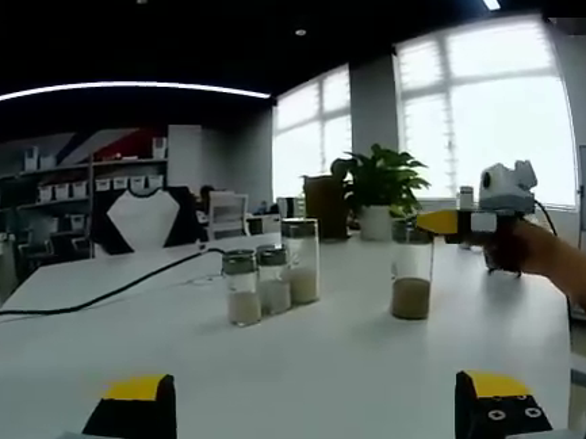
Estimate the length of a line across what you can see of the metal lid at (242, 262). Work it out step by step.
Physical size ≈ 4.2 cm
Opposite edges: (222, 262), (256, 262)
Apparent size = 256 - 222 = 34 px
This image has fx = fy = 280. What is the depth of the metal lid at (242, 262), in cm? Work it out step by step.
Depth = focal length · physical size / apparent size = 280 · 4.2 / 34 = 34.6 cm
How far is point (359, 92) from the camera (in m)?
2.97
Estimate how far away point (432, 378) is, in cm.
21.5
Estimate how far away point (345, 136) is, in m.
3.32
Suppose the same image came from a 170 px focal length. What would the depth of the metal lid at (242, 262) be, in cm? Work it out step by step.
Depth = focal length · physical size / apparent size = 170 · 4.2 / 34 = 21.0 cm
